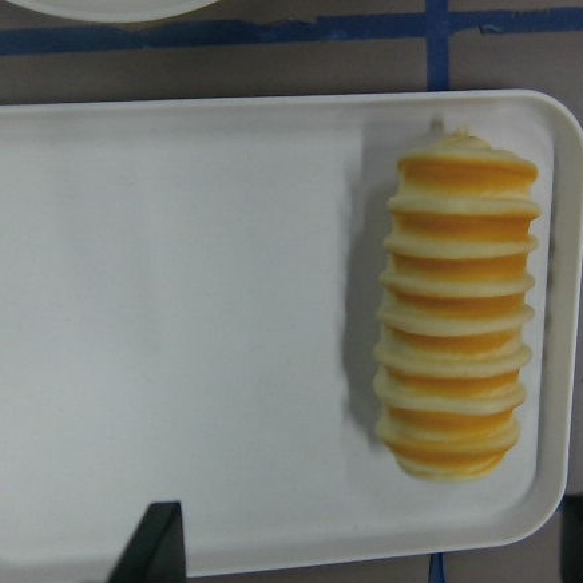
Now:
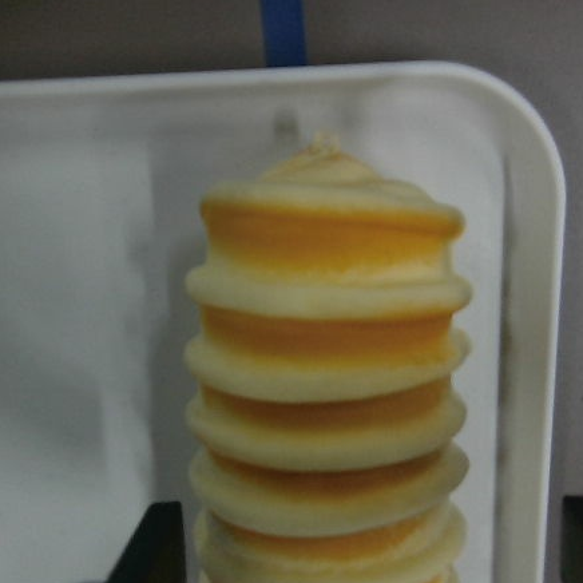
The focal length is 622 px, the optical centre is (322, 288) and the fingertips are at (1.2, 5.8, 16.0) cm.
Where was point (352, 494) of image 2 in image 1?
[478, 313]
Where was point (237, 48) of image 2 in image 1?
[413, 81]
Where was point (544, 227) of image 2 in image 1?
[576, 182]
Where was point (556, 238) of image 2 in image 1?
out of view
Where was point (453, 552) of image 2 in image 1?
[525, 360]
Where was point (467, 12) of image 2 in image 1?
[536, 63]
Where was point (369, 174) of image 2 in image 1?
[489, 146]
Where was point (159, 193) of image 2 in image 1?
[366, 159]
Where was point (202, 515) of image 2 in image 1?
[384, 336]
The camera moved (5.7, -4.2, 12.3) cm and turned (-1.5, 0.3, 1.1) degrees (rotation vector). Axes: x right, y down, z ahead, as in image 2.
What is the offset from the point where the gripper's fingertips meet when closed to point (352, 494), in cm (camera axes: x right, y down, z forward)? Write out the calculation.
Same point in image 1: (478, 313)
Lens distortion: small
Without the rotation = (478, 313) rotated by (1.5, -0.3, -1.1) degrees = (475, 294)
Parallax in y = 294 - 494 = -200 px
Pixels from centre = 294 - 288 = 6 px
Depth = (focal length × move down - pixels from centre × move ahead) / parallax = (622 × (-4.2) - 6 × 12.3) / (-200) = (-2612.4 - 73.8) / (-200) = -2686.2 / (-200) = 13.4 cm
Right of the camera = (x - centre x) × depth / focal length = (352 - 322) × 13.4 / 622 = 0.6 cm
Down from the camera = (y - centre y) × depth / focal length = (494 - 288) × 13.4 / 622 = 4.4 cm
From the fingertips = (right, down, depth) - fingertips = (0.6, 4.4, 13.4) - (1.2, 5.8, 16.0) = (-0.6, -1.4, -2.6) cm
Would the fingertips close on that exact spot? maybe
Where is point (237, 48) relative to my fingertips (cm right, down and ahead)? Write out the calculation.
Same point in image 1: (413, 81)
Lens distortion: small
Without the rotation = (413, 81) rotated by (1.5, -0.3, -1.1) degrees = (406, 61)
Parallax in x = 406 - 237 = 169 px
Pixels from centre = 406 - 322 = 84 px
Depth = (focal length × move right - pixels from centre × move ahead) / parallax = (622 × 5.7 - 84 × 12.3) / 169 = (3545.4 - 1033.2) / 169 = 2512.2 / 169 = 14.9 cm
Right of the camera = (x - centre x) × depth / focal length = (237 - 322) × 14.9 / 622 = -2.0 cm
Down from the camera = (y - centre y) × depth / focal length = (48 - 288) × 14.9 / 622 = -5.7 cm
From the fingertips = (right, down, depth) - fingertips = (-2.0, -5.7, 14.9) - (1.2, 5.8, 16.0) = (-3.2, -11.5, -1.1) cm
Would the fingertips close on that exact spot? no
